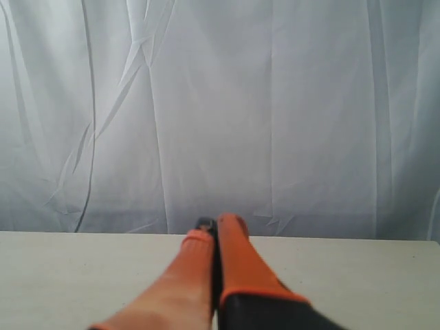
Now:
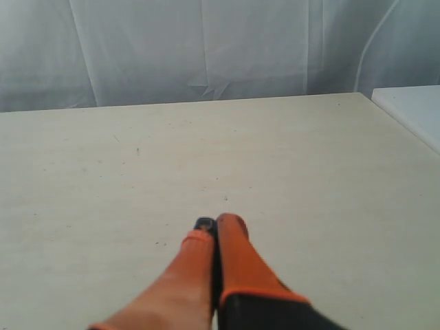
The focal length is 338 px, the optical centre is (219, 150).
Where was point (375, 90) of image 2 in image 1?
out of view
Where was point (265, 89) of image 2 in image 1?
[331, 225]
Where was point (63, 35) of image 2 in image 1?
[148, 167]
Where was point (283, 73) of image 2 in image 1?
[350, 212]
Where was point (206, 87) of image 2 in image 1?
[271, 218]
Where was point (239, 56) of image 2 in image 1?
[305, 193]
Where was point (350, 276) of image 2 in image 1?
out of view
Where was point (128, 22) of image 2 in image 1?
[205, 159]
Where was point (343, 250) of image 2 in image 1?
out of view
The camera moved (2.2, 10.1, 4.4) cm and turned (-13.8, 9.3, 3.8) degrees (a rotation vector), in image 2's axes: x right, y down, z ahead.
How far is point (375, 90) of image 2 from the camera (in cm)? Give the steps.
Match in image 1: out of view, so can't triangulate
Depth ~ 68.3 cm
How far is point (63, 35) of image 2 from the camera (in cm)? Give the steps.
Match in image 1: (148, 167)
Lens distortion: small
With the camera's turn undone = (148, 167) rotated by (13.8, -9.3, -3.8) degrees = (85, 90)
Disparity in y = 90 - 35 = 55 px
Pixels from centre = 90 - 150 = -60 px
Depth = (focal length * move down - pixels from centre * move ahead) / disparity = (338 * 10.1 - (-60) * 4.4) / 55 = (3413.8 - (-264)) / 55 = 3677.8 / 55 = 66.9 cm
